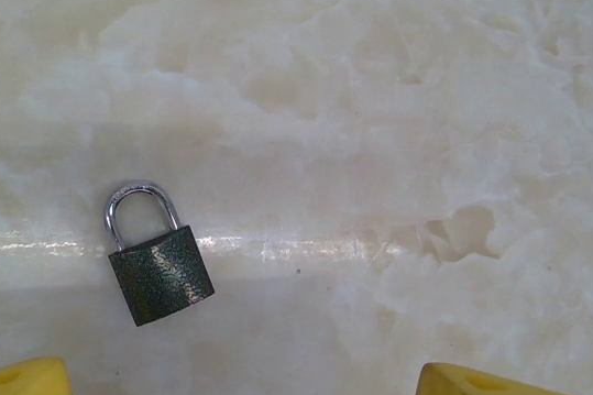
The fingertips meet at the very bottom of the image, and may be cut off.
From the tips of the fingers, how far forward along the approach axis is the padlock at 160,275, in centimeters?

6.4 centimeters

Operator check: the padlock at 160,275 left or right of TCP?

Left

